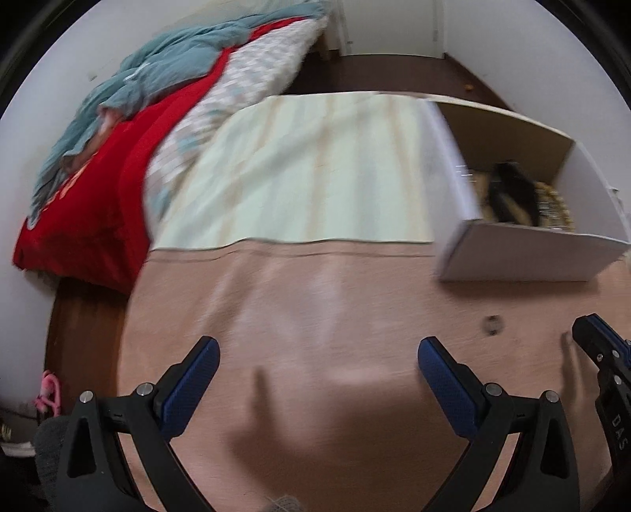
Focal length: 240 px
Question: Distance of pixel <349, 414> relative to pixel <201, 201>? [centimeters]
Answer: Approximately 23.2 centimeters.

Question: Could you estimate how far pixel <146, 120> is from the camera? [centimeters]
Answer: Approximately 28.7 centimeters.

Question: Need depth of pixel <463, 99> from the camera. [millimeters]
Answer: Approximately 983 millimeters.

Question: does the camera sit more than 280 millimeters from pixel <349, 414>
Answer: No.

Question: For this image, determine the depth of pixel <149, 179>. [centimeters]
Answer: Approximately 23.4 centimeters.

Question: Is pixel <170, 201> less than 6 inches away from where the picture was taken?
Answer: No.

